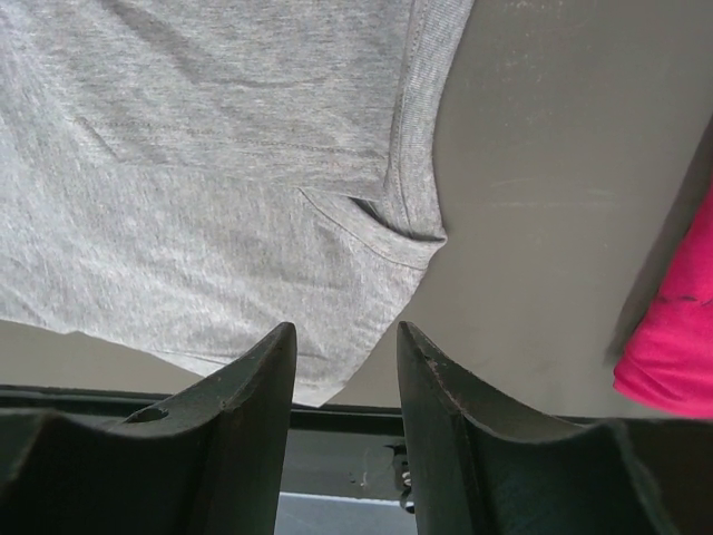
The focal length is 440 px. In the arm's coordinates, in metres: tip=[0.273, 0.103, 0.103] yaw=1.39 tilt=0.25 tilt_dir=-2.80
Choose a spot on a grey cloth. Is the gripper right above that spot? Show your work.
Grey cloth: pixel (218, 169)
Spot straight below the gripper: (370, 202)
Gap right in the image ≈ -0.078 m
Gap up in the image ≈ 0.012 m
Image right, in the arm's axes = (cos(yaw), sin(yaw)) = (cos(1.39), sin(1.39)) = (0.180, 0.984)
Image up, in the arm's axes = (-sin(yaw), cos(yaw)) = (-0.984, 0.180)
Move = gap right × image right + gap up × image up = -0.078 × (0.180, 0.984) + 0.012 × (-0.984, 0.180) = (-0.026, -0.075) m
Goal = tip + move = (0.273, 0.103) + (-0.026, -0.075) = (0.247, 0.028) m
Distance to move = √((-0.026)² + (-0.075)²) = 0.079 m
Lined up (within 0.02 m)? 0.079 ≥ 0.02, so no
